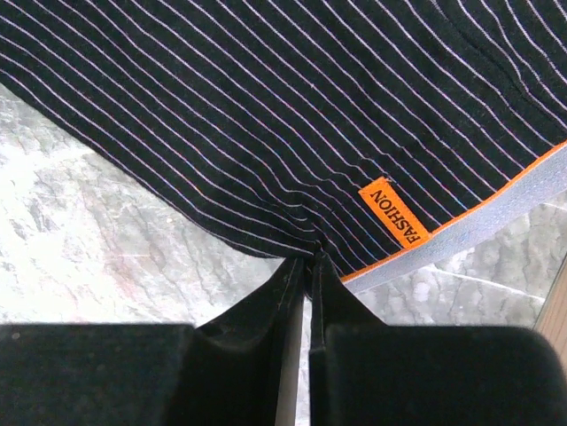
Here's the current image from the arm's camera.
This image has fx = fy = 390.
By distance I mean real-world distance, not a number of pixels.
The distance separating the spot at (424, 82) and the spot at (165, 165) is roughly 9 cm.
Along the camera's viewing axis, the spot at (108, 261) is 17 cm out.
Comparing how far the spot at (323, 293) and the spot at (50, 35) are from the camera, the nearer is the spot at (323, 293).
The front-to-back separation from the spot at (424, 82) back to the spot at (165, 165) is 3 cm.
